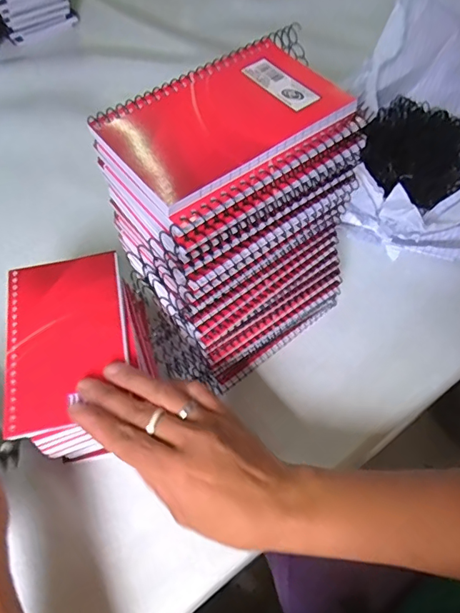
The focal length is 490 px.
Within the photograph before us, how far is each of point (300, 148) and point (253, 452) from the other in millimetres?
181

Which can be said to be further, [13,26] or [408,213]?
[13,26]

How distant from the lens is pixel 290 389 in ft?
1.318

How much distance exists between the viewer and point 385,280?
453 millimetres

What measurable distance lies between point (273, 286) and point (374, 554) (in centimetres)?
18.9

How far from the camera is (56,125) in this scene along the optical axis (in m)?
0.566

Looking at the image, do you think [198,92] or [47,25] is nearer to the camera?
[198,92]

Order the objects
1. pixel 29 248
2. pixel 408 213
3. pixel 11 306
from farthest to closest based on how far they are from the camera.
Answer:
pixel 29 248
pixel 408 213
pixel 11 306

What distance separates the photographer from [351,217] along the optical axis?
0.459m

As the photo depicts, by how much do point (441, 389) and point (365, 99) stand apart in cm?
27.5

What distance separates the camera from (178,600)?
1.069 ft

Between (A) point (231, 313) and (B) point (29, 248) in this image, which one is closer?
(A) point (231, 313)

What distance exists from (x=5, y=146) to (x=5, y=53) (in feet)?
0.611

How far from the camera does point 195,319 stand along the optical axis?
35.1cm

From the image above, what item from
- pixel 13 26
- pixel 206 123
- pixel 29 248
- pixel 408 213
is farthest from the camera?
pixel 13 26

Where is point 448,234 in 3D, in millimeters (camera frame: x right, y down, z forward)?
(205, -67, 458)

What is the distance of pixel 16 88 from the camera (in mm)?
611

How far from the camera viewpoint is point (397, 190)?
1.406ft

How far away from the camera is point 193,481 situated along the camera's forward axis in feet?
0.896

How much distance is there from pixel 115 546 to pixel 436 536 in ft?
0.699

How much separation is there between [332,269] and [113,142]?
0.203m

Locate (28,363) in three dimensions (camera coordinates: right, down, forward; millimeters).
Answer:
(-136, 38, 330)

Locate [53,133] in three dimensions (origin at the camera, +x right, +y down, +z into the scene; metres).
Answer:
(-0.202, -0.199, 0.560)
